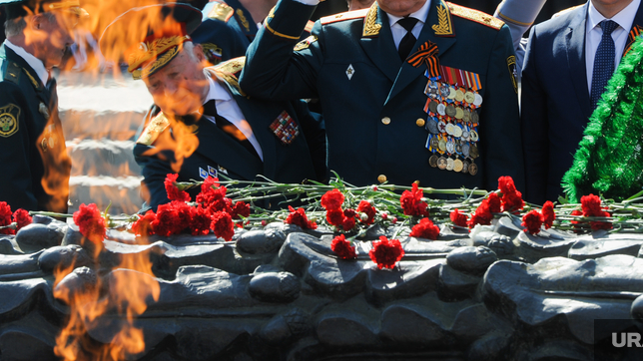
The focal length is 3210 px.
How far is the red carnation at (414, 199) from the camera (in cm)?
722.1
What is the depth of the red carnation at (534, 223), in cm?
709.1
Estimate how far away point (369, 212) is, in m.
7.203
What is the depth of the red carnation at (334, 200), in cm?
716.4
